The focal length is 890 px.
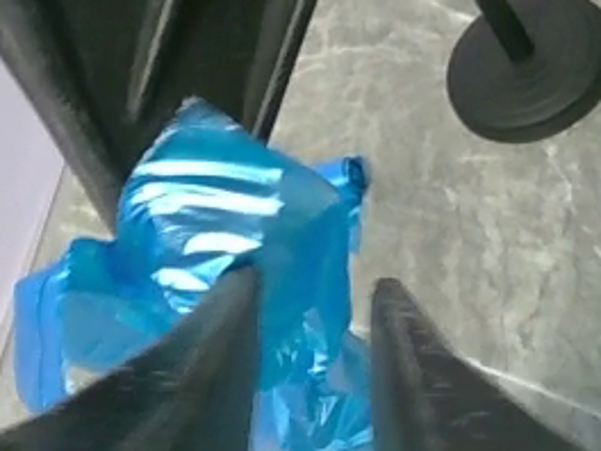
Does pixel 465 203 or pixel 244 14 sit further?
pixel 465 203

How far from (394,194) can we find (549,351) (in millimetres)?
153

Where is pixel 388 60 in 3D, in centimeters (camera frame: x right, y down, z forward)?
(6.3, -11.8, 63.0)

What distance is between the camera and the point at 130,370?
103 millimetres

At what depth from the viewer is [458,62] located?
1.885 ft

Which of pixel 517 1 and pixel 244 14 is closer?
pixel 244 14

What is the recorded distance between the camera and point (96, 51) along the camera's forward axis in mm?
150

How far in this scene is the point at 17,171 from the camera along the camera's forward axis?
76.4cm

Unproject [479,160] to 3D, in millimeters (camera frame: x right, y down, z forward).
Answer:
(111, -41, 549)

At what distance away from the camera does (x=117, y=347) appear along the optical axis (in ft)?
0.497

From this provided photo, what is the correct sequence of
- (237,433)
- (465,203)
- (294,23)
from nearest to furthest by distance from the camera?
(237,433), (294,23), (465,203)

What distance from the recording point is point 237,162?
5.91 inches

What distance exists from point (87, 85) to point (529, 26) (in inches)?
17.94

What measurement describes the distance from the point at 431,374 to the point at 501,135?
45.9cm

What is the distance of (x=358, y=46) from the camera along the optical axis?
652 millimetres

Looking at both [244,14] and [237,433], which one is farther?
[244,14]

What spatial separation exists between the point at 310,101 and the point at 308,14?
1.621 feet

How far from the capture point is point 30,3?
144 millimetres

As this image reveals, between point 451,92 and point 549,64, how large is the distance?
66mm

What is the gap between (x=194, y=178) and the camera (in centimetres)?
14.9

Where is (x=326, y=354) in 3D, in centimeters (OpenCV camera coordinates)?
(0.5, 2.4, 16.5)

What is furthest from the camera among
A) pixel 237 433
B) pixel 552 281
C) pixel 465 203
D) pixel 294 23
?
pixel 465 203
